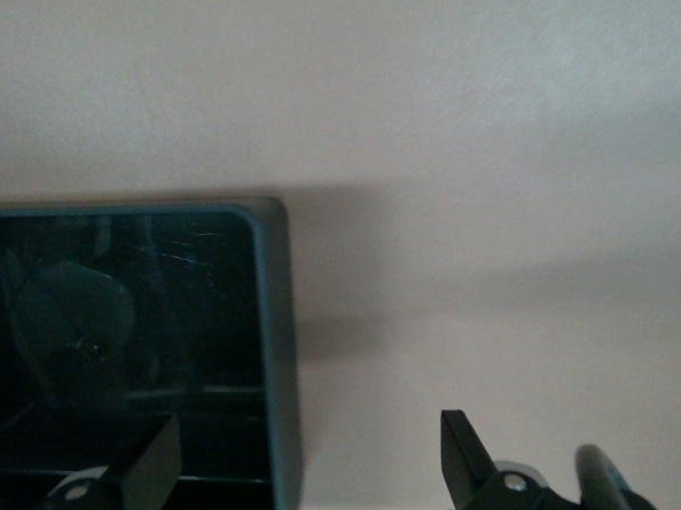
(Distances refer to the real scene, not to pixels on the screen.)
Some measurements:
The straight-line distance between the point at (380, 290) and the point at (63, 7) is 26.5 centimeters.
The straight-line distance between the point at (448, 163) and the point at (377, 368) is 15.0 centimeters.
The straight-line distance between the point at (266, 17) and the point at (424, 161) is 12.9 centimeters.
The camera is separated from the point at (424, 161) by 27.8 centimeters.
Measured from the camera, the closer of the point at (63, 7) and the point at (510, 495) is the point at (510, 495).
From the lens, the point at (377, 368) is about 31.7 centimeters away.
